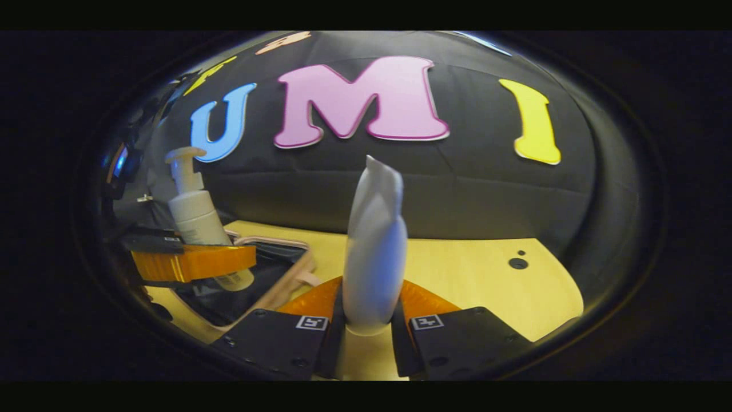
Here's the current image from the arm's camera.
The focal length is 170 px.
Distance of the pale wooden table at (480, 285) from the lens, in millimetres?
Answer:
About 267 millimetres.
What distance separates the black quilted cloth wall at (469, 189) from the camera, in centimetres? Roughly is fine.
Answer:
About 35 centimetres.
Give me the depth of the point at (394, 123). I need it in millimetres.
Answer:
About 283 millimetres.
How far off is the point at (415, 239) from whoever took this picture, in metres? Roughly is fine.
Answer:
About 0.47 metres.
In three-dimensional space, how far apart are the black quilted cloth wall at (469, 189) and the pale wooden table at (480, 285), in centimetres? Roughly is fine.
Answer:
About 25 centimetres.
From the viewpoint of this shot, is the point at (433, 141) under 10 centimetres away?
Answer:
No.
